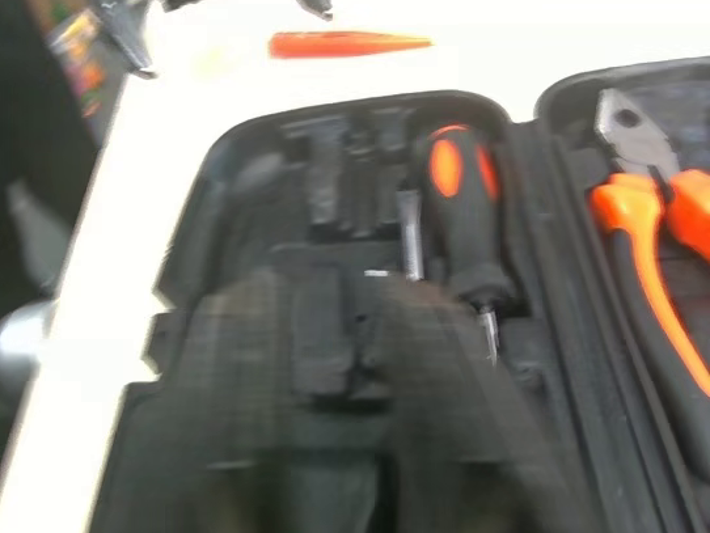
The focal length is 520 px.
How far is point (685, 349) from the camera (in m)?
0.14
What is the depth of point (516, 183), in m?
0.20
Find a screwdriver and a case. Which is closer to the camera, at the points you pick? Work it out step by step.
Screwdriver: at (464, 191), depth ≈ 20.2 cm
Case: at (292, 198), depth ≈ 24.1 cm
Depths: 20.2 < 24.1
Closer to the camera: screwdriver
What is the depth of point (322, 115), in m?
0.25
